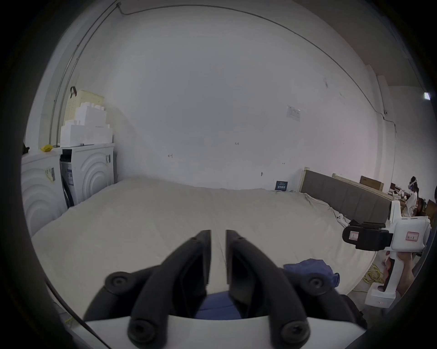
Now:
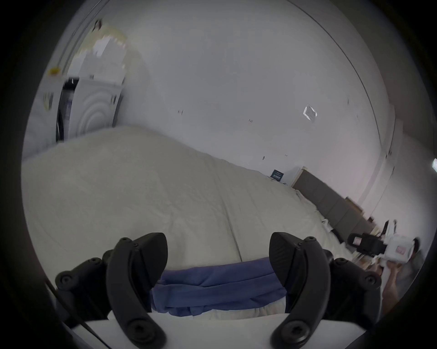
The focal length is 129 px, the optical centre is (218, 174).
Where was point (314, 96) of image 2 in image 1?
[291, 93]
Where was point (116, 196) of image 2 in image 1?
[122, 248]
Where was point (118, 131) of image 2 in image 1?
[118, 188]
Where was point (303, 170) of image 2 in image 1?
[306, 171]
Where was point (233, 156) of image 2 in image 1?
[231, 182]
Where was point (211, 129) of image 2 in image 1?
[202, 163]
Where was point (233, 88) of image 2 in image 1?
[210, 118]
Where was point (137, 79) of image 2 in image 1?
[124, 135]
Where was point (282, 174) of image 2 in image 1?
[286, 183]
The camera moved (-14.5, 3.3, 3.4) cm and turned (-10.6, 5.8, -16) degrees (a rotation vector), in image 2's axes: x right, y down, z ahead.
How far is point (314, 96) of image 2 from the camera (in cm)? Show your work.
In image 1: (291, 93)
Lens distortion: too large to triangulate
Estimated depth ≈ 111.3 cm
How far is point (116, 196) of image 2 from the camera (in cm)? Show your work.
In image 1: (122, 248)
Lens distortion: too large to triangulate
Estimated depth ≈ 29.9 cm
